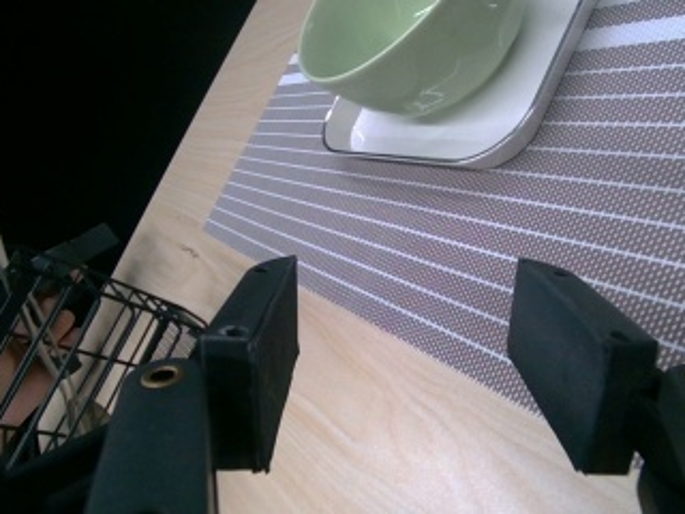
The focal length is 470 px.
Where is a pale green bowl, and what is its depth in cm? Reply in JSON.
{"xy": [401, 56], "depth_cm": 19.0}
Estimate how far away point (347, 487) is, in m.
0.203
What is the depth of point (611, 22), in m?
0.201
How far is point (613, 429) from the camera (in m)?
0.073
